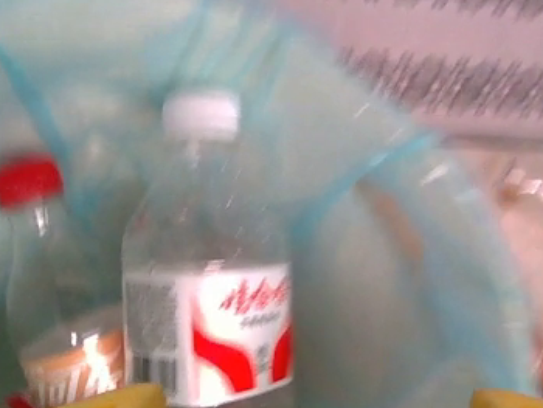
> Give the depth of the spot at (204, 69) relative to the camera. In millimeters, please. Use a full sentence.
The camera sees the spot at (204, 69) at a depth of 246 mm.
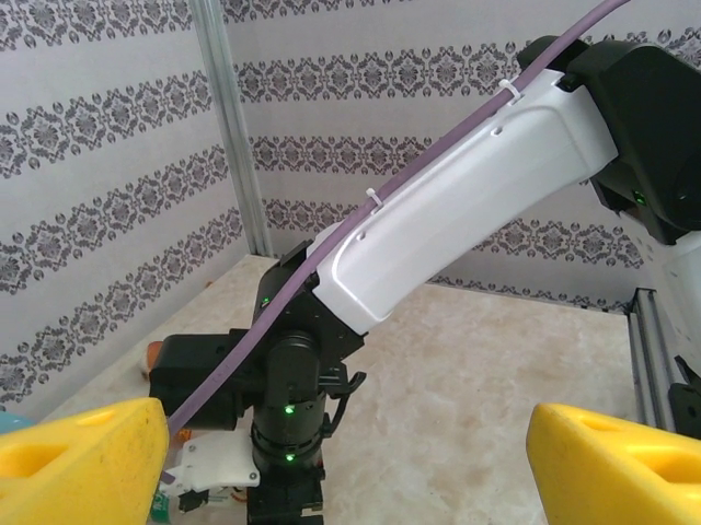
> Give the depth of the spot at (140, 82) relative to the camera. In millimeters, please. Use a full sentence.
The camera sees the spot at (140, 82) at a depth of 666 mm.
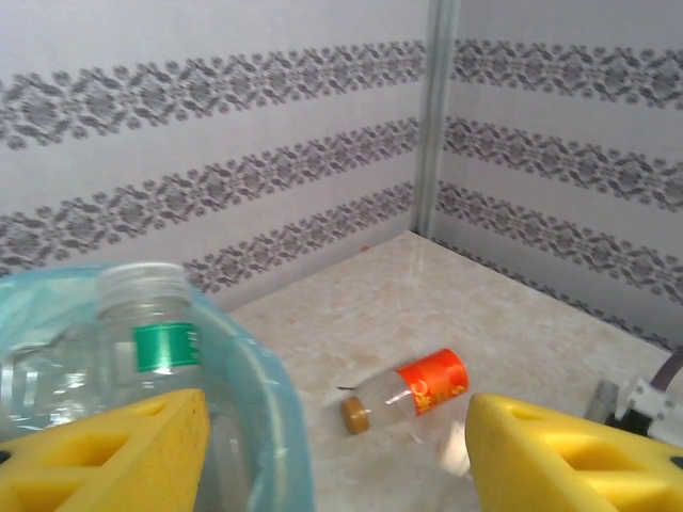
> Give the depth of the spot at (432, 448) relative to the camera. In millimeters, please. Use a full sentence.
The camera sees the spot at (432, 448) at a depth of 467 mm.
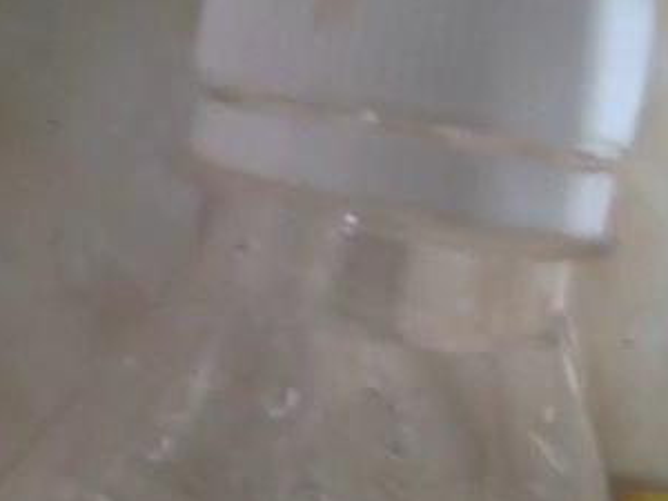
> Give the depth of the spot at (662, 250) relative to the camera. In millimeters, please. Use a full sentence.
The camera sees the spot at (662, 250) at a depth of 93 mm.
